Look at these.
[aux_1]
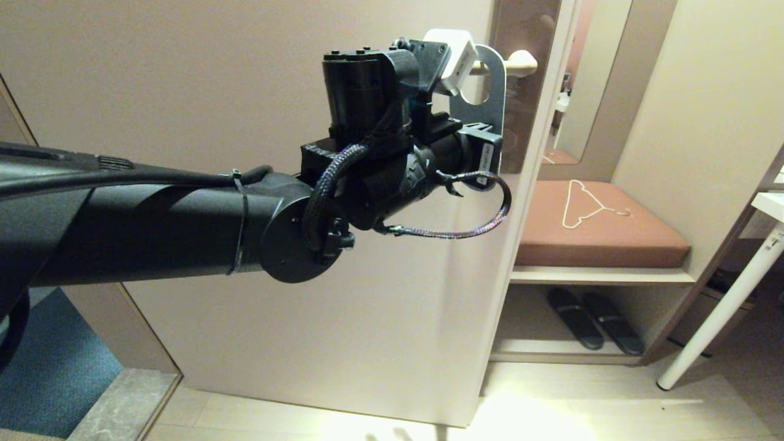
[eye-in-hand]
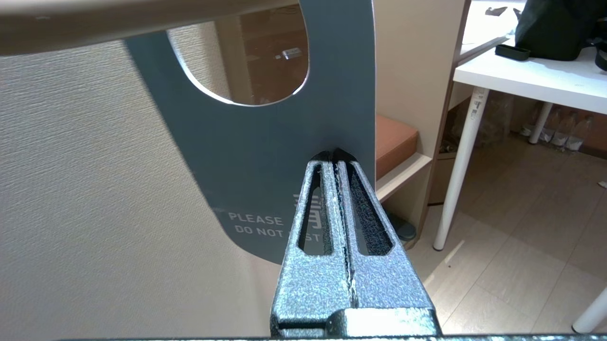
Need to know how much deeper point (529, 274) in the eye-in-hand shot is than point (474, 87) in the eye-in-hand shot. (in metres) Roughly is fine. 0.27
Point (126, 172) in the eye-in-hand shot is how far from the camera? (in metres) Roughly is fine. 0.16
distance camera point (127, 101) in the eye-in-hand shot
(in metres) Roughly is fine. 0.15
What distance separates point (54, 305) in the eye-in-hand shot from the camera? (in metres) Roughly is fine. 0.17
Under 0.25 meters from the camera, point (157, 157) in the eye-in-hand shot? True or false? True.
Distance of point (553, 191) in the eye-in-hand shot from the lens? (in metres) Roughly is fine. 1.40
